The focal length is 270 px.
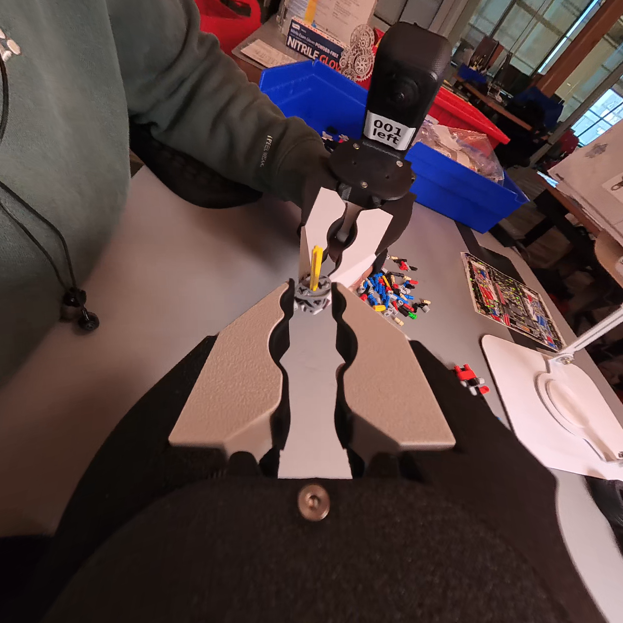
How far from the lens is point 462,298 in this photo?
0.435 meters

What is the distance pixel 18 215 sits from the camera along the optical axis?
15.2 cm

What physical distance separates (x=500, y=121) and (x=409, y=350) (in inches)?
156.51

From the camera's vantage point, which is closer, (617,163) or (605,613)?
(605,613)

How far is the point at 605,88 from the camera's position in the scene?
13.625ft

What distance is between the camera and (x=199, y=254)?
0.935 feet

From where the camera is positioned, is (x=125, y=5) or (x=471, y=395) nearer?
(x=471, y=395)

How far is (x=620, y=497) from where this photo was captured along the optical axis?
10.86 inches

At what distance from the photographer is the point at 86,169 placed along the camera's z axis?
202mm

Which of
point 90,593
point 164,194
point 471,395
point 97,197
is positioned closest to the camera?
point 90,593

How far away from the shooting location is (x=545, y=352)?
0.432 m

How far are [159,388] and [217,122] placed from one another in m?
0.329

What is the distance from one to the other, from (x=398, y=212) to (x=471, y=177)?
433 mm

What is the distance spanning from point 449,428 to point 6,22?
0.870 ft

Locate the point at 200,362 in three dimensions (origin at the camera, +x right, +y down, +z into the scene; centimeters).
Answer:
(-3.4, 1.6, 8.5)

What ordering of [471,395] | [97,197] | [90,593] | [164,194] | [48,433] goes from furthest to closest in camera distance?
[164,194] → [97,197] → [48,433] → [471,395] → [90,593]

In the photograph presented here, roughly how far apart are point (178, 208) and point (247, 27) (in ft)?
2.882

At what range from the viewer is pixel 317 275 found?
6.44 inches

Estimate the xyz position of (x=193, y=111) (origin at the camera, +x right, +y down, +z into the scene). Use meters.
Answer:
(-0.126, -0.216, 0.297)

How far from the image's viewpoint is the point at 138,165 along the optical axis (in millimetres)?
331

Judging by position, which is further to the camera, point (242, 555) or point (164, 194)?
point (164, 194)

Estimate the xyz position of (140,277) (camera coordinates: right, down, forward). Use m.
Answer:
(-0.151, -0.031, 0.245)

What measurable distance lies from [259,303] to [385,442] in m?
0.071
